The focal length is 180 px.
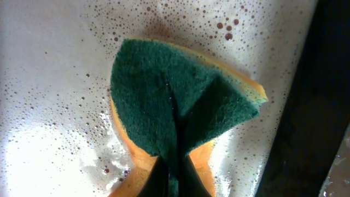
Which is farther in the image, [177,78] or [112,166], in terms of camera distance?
[112,166]

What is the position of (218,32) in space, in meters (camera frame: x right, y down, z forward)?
(0.022, -0.034, 0.092)

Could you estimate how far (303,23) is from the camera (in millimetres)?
92

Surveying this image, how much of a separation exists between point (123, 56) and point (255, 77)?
0.230ft

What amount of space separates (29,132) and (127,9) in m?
0.089

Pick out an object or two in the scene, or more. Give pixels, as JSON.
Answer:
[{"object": "sponge", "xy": [164, 104]}]

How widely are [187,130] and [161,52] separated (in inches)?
1.56

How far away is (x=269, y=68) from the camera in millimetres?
97

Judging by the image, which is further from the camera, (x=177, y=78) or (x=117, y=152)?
(x=117, y=152)

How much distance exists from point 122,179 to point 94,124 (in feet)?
0.127

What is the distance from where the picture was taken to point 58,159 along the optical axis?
105 mm

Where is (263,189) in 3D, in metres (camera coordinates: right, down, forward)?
(0.055, 0.057, 0.110)

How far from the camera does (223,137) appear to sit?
104 millimetres

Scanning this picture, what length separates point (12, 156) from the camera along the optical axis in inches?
4.08

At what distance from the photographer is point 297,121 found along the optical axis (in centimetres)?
9.2

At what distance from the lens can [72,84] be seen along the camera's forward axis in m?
0.095

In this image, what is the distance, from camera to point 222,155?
10.8 cm
